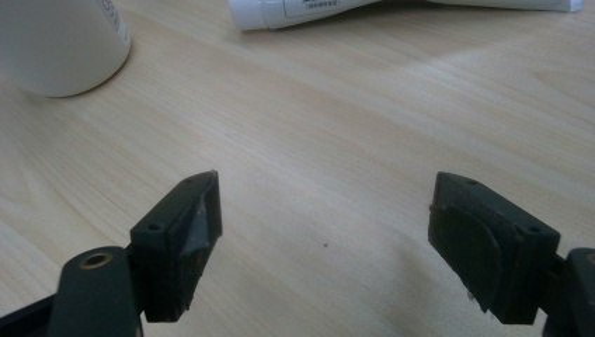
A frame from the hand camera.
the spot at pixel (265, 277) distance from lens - 0.121 meters
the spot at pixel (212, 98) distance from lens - 0.168 meters
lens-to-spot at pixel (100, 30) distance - 0.165 meters
